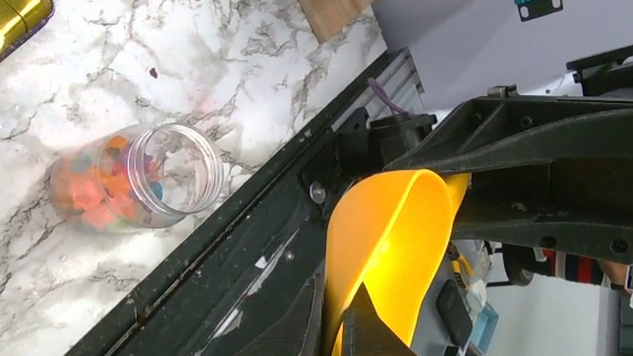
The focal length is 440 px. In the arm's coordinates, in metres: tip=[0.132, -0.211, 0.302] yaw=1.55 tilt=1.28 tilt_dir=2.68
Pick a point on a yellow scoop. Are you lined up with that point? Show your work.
Yellow scoop: pixel (390, 224)
Spot straight below the gripper: (23, 298)
Offset right in the image ~ -0.001 m
Offset up in the image ~ 0.020 m
Image right, in the arm's axes = (cos(yaw), sin(yaw)) = (cos(1.55), sin(1.55)) = (0.021, 1.000)
Image up, in the arm's axes = (-sin(yaw), cos(yaw)) = (-1.000, 0.021)
Move = offset right * image right + offset up * image up = -0.001 * (0.021, 1.000) + 0.020 * (-1.000, 0.021) = (-0.020, -0.001) m
Goal = tip + move = (0.132, -0.211) + (-0.020, -0.001) = (0.112, -0.212) m
Length of the move = sqrt((-0.020)**2 + (-0.001)**2) = 0.02002 m
Lined up (within 0.02 m)? 0.02002 >= 0.02, so no
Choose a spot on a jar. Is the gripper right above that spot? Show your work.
Jar: pixel (143, 176)
Spot straight below the gripper: (23, 298)
Offset right in the image ~ 0.016 m
Offset up in the image ~ 0.074 m
Image right, in the arm's axes = (cos(yaw), sin(yaw)) = (cos(1.55), sin(1.55)) = (0.021, 1.000)
Image up, in the arm's axes = (-sin(yaw), cos(yaw)) = (-1.000, 0.021)
Move = offset right * image right + offset up * image up = 0.016 * (0.021, 1.000) + 0.074 * (-1.000, 0.021) = (-0.074, 0.018) m
Goal = tip + move = (0.132, -0.211) + (-0.074, 0.018) = (0.058, -0.193) m
Length of the move = sqrt((-0.074)**2 + 0.018**2) = 0.076 m
Lined up (within 0.02 m)? 0.076 >= 0.02, so no
